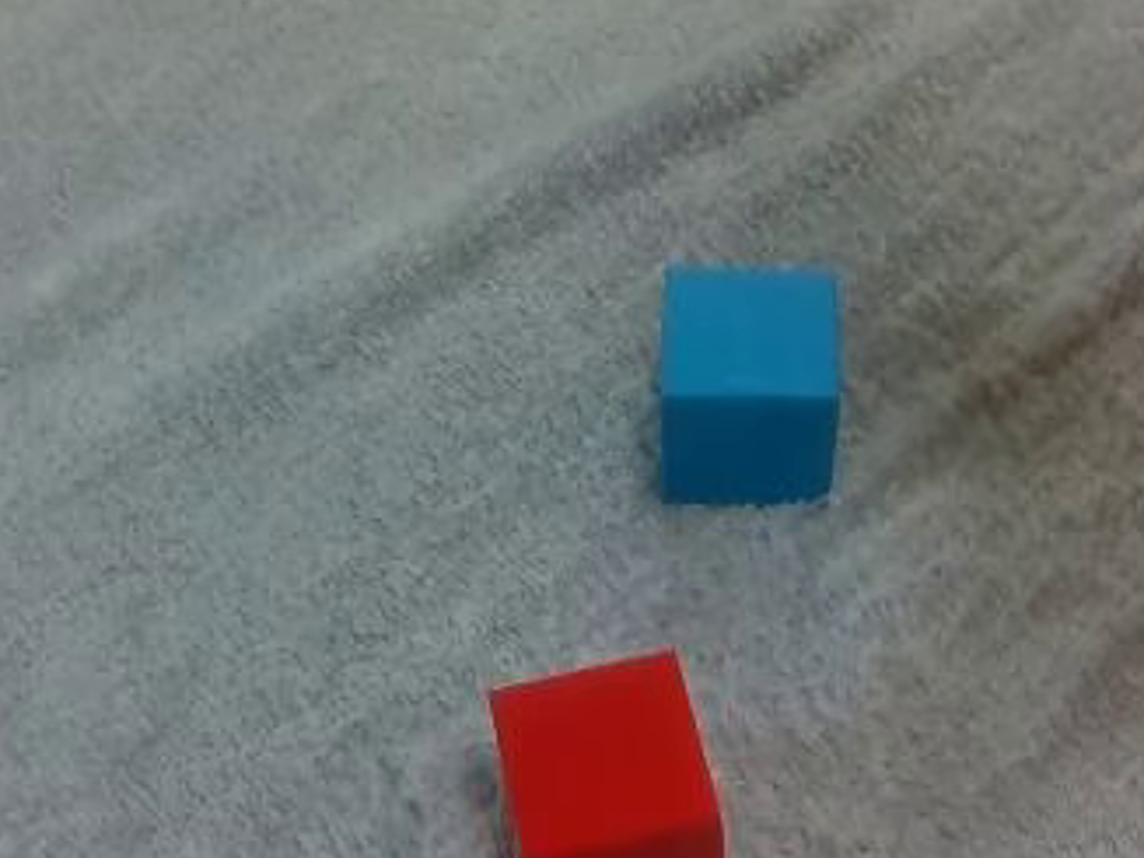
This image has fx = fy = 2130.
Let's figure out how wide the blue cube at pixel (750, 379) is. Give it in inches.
That'd be about 1.5 inches.
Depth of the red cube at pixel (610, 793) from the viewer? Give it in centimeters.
Roughly 39.1 centimeters.
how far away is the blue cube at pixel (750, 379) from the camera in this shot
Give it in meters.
Estimated at 0.447 meters.
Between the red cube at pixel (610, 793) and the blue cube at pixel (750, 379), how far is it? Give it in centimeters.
They're about 10.0 centimeters apart.
